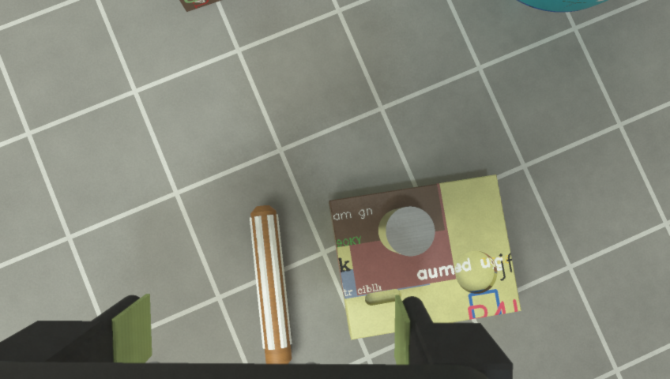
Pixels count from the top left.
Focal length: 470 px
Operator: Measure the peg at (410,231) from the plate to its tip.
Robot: 2.4 centimeters.
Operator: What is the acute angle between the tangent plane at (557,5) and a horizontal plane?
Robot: 78 degrees.
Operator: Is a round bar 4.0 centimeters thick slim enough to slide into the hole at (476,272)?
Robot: No.
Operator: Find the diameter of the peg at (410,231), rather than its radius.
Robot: 2.1 centimeters.
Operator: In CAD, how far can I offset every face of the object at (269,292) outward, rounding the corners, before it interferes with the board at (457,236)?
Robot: 2.6 centimeters.
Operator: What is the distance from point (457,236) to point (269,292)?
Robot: 9.3 centimeters.
